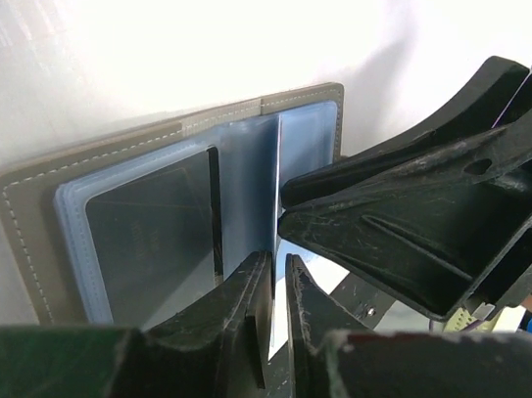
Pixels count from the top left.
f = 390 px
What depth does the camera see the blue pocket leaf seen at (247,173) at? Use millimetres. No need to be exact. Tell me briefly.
It's 161 millimeters away.

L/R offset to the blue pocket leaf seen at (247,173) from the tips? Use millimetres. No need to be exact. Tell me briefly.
13 millimeters left, roughly.

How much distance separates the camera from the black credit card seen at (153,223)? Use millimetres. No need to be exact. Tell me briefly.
133 millimeters or so.

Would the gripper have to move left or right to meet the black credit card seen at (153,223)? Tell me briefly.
It's left for the black credit card seen at (153,223).

